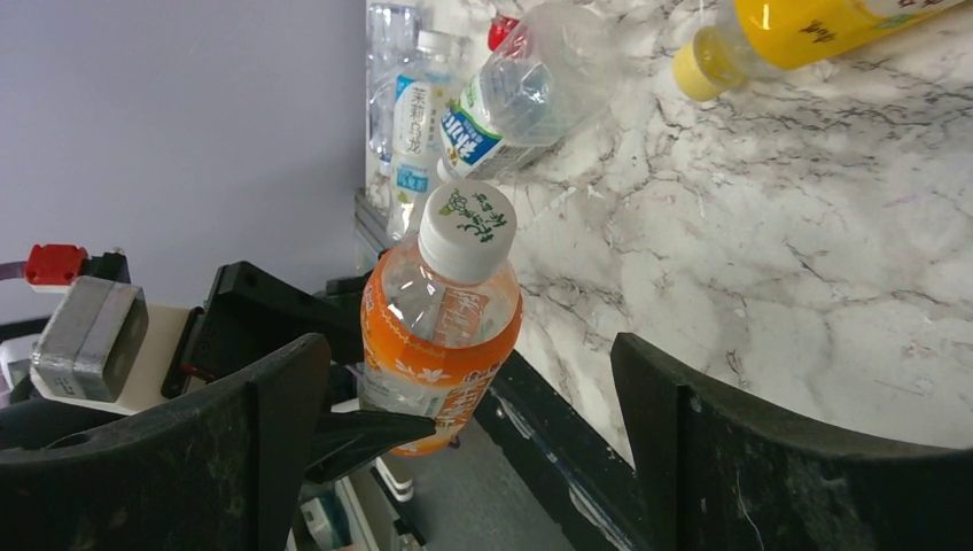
Which way across the photo must the orange-labelled bottle at column 441, row 301 be dragged so that it reaches the yellow bottle at column 768, row 37? Answer right or left. -> right
With respect to the picture, does the yellow bottle at column 768, row 37 head down or up to reach the orange-labelled bottle at column 441, row 301? -> down
